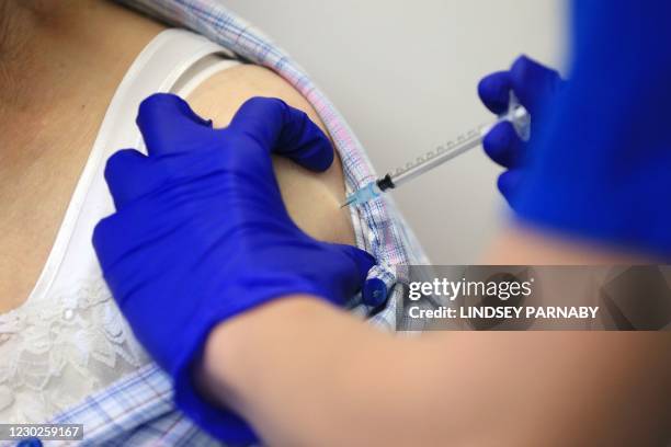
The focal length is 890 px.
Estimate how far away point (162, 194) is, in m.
0.430
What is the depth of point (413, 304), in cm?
51.0
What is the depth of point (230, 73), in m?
0.528
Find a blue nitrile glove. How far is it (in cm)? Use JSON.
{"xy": [212, 232], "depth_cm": 39.9}
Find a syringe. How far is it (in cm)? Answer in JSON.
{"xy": [441, 156], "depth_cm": 47.3}
